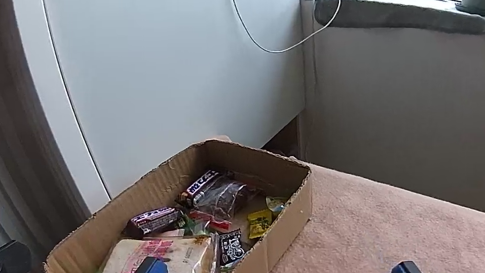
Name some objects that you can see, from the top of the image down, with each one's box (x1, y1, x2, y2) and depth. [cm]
1. clear plastic bag: [194, 175, 257, 220], 34.0 cm
2. black snack packet: [125, 207, 182, 238], 30.4 cm
3. yellow snack packet: [247, 209, 272, 240], 33.0 cm
4. red snack packet: [189, 210, 233, 232], 32.3 cm
5. black snack packet: [219, 228, 246, 273], 30.1 cm

